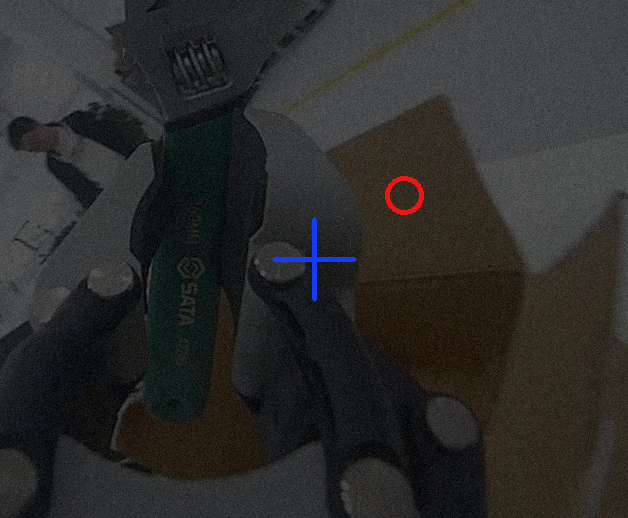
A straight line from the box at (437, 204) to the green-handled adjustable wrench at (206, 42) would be 0.8 feet long.
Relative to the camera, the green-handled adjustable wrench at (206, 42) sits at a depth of 0.4 feet.
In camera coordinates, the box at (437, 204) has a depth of 1.1 feet.
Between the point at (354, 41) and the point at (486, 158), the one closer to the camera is the point at (486, 158).
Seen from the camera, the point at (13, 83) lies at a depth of 19.4 feet.
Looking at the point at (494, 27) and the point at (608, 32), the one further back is the point at (494, 27).
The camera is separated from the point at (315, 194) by 0.3 feet.
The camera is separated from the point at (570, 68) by 5.3 feet.
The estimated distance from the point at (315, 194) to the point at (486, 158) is 5.9 feet.
